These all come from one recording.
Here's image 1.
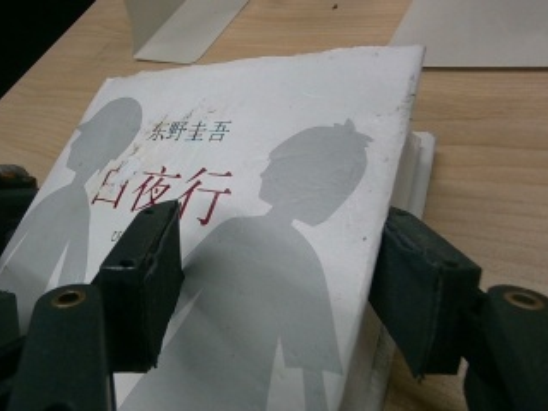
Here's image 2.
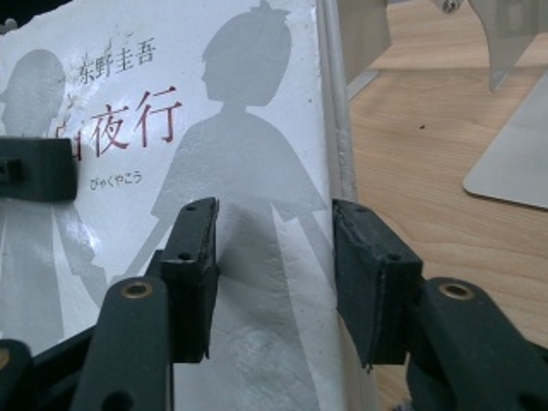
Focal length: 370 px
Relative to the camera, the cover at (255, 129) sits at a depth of 105 millimetres.
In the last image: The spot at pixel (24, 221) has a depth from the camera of 162 millimetres.
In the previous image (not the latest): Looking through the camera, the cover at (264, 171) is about 103 millimetres away.
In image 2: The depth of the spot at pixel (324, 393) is 90 millimetres.
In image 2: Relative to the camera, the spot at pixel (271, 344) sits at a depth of 96 millimetres.
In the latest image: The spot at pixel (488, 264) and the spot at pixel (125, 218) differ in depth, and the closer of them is the spot at pixel (125, 218).
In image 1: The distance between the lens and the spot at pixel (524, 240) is 125 millimetres.
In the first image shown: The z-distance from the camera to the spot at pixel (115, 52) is 348 millimetres.
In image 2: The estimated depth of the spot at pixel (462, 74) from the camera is 304 millimetres.
